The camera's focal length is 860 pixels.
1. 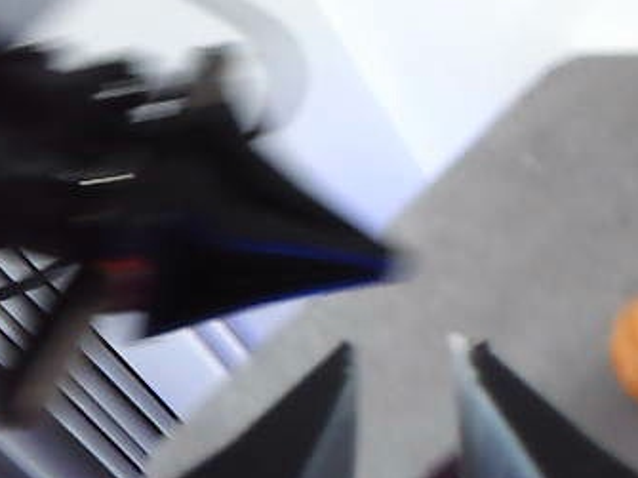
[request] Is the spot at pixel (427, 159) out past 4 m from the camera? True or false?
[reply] false
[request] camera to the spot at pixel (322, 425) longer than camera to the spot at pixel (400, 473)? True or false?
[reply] false
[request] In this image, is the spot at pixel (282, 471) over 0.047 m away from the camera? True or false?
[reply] true
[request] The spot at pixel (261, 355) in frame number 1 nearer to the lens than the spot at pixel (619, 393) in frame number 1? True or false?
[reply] false
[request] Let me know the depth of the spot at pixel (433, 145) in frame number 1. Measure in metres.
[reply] 1.64 m
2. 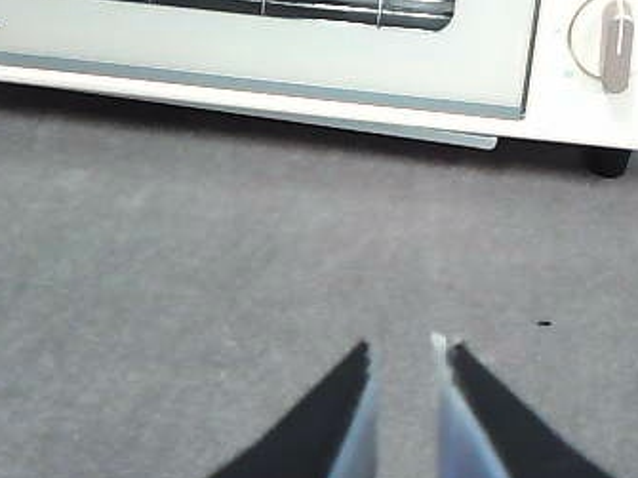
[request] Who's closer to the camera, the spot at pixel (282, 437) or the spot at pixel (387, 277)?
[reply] the spot at pixel (282, 437)
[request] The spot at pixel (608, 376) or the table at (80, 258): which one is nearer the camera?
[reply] the spot at pixel (608, 376)
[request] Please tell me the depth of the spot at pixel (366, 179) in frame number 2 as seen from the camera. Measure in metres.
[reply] 0.39 m
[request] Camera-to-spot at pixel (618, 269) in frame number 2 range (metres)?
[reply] 0.34 m
